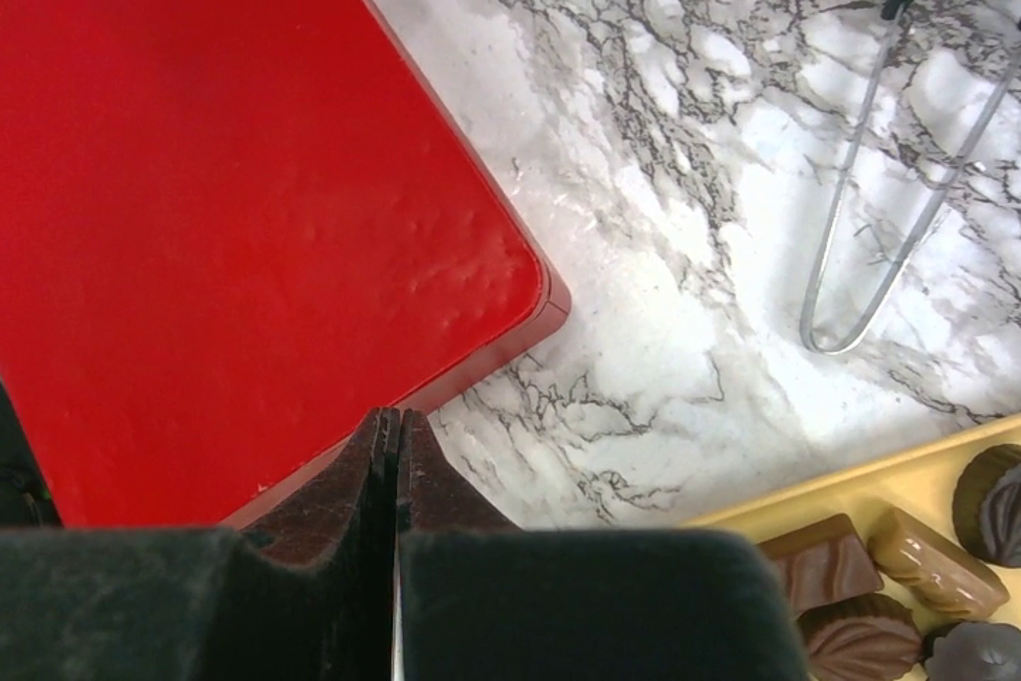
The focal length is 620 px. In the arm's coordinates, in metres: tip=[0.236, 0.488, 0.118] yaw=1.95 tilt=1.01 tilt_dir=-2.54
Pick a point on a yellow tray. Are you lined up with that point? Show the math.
Yellow tray: pixel (909, 478)
Going straight down, the gripper lands at: (495, 414)
Error right in the picture ≈ 0.134 m
Error up in the picture ≈ -0.021 m
Picture right, in the arm's axes = (cos(yaw), sin(yaw)) = (cos(1.95), sin(1.95)) = (-0.370, 0.929)
Picture up, in the arm's axes = (-sin(yaw), cos(yaw)) = (-0.929, -0.370)
Move = error right × picture right + error up × picture up = 0.134 × (-0.370, 0.929) + (-0.021) × (-0.929, -0.370) = (-0.030, 0.132) m
Goal = tip + move = (0.236, 0.488) + (-0.030, 0.132) = (0.206, 0.620) m
Distance to move = √((-0.030)² + 0.132²) = 0.135 m
Lined up (within 0.02 m)? 0.135 ≥ 0.02, so no
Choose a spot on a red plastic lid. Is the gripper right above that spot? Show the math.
Red plastic lid: pixel (246, 258)
Going straight down, the gripper lands at: (495, 414)
Error right in the picture ≈ -0.068 m
Error up in the picture ≈ 0.053 m
Picture right, in the arm's axes = (cos(yaw), sin(yaw)) = (cos(1.95), sin(1.95)) = (-0.370, 0.929)
Picture up, in the arm's axes = (-sin(yaw), cos(yaw)) = (-0.929, -0.370)
Move = error right × picture right + error up × picture up = -0.068 × (-0.370, 0.929) + 0.053 × (-0.929, -0.370) = (-0.024, -0.083) m
Goal = tip + move = (0.236, 0.488) + (-0.024, -0.083) = (0.212, 0.405) m
Distance to move = √((-0.024)² + (-0.083)²) = 0.086 m
Lined up (within 0.02 m)? 0.086 ≥ 0.02, so no
